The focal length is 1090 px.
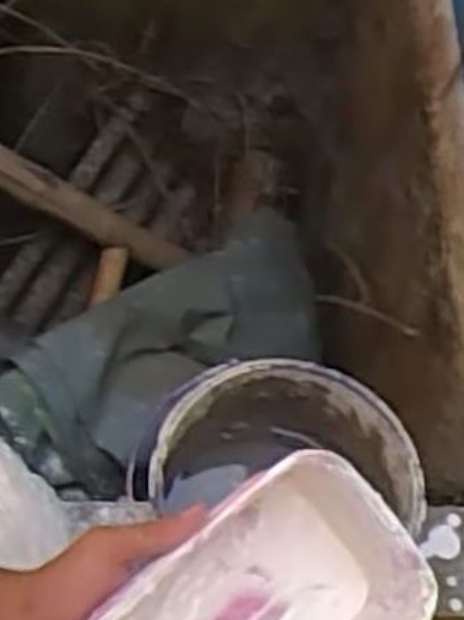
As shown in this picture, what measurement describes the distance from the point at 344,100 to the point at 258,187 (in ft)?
0.64

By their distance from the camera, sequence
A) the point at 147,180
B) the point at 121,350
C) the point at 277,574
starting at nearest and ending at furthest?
the point at 277,574 → the point at 121,350 → the point at 147,180

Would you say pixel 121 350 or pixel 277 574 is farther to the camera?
pixel 121 350

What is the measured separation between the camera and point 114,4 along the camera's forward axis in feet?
4.88

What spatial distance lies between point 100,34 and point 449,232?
2.193 ft

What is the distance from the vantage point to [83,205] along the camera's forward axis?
1471 millimetres

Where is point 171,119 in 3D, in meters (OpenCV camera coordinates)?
(-0.092, -0.287, 1.649)

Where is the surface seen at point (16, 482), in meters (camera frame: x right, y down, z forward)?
(-0.175, 0.139, 0.868)

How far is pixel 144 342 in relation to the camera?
4.243 ft

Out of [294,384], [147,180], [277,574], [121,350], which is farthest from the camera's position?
[147,180]

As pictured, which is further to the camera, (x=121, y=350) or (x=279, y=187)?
(x=279, y=187)

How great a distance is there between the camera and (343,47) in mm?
1670

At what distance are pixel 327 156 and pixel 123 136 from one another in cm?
42.8

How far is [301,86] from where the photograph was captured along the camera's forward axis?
1734mm

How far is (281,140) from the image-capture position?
71.66 inches

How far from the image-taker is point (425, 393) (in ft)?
3.82

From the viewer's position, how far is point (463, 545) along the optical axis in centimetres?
95.0

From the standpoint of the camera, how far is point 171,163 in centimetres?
174.4

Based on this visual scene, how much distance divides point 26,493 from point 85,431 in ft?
1.10

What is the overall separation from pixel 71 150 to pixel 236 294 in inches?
13.73

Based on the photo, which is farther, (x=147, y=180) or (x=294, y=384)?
(x=147, y=180)

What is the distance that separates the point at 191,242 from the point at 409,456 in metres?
0.98

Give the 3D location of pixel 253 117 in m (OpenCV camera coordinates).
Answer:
(0.033, -0.307, 1.760)
